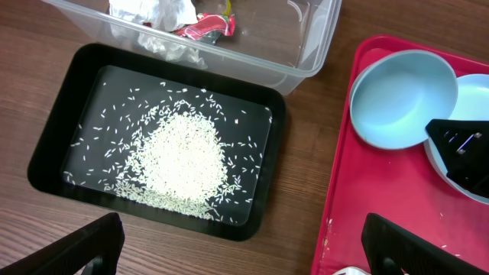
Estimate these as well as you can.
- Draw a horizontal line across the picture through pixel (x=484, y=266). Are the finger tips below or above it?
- above
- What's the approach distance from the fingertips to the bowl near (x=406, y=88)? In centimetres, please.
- 27.3cm
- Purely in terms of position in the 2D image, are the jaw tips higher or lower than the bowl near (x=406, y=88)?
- lower
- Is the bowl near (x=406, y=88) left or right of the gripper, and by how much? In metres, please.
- 0.229m to the right
